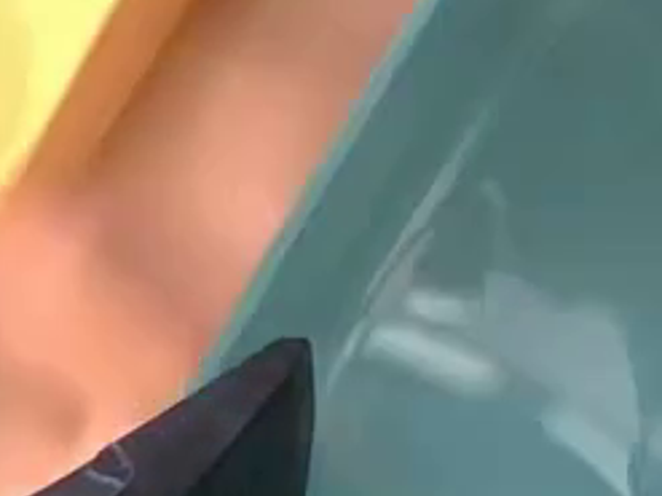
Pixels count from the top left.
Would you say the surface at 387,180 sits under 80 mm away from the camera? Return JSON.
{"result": false}

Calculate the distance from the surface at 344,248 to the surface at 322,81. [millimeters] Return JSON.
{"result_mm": 35}

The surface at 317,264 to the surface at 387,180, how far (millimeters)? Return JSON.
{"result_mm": 22}

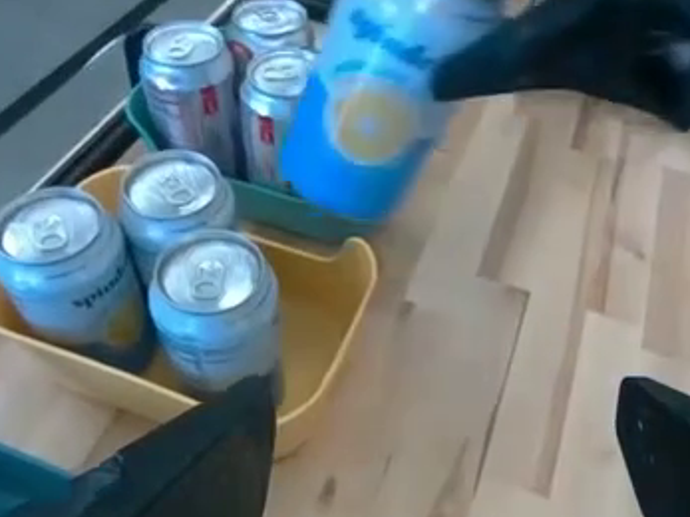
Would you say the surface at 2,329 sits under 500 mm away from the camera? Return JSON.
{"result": true}

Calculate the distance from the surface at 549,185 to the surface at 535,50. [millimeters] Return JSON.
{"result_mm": 348}

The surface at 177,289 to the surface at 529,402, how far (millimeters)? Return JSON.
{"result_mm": 242}

